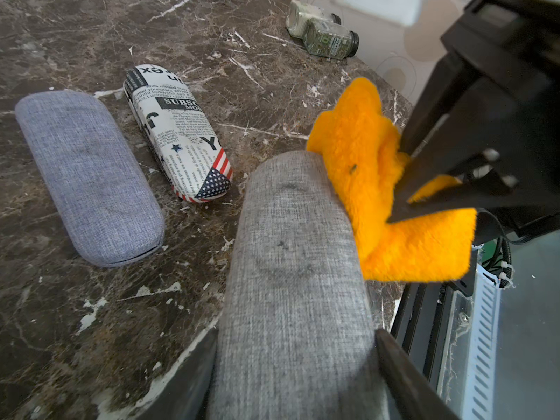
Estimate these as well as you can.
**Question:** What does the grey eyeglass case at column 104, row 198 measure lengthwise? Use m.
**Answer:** Roughly 0.158 m at its longest.

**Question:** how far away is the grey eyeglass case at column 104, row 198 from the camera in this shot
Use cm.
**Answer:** 17.4 cm from the camera.

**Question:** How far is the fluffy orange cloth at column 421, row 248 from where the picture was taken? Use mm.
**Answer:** I'd estimate 148 mm.

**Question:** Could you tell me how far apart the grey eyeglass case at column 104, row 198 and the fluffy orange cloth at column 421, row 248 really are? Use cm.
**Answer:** Looks like 22.4 cm.

